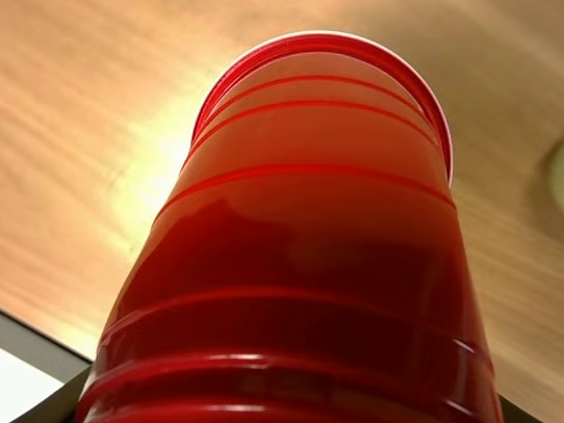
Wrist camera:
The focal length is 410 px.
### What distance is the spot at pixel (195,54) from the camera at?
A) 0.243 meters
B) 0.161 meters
A)

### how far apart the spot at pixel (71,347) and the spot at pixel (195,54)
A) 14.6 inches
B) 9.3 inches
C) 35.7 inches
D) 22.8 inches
B)

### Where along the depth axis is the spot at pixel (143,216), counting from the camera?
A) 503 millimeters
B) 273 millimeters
B)

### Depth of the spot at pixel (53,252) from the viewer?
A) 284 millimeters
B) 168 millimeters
A)

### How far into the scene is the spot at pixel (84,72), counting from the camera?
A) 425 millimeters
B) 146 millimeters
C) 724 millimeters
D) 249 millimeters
D)

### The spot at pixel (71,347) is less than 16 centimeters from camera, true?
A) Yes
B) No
B)

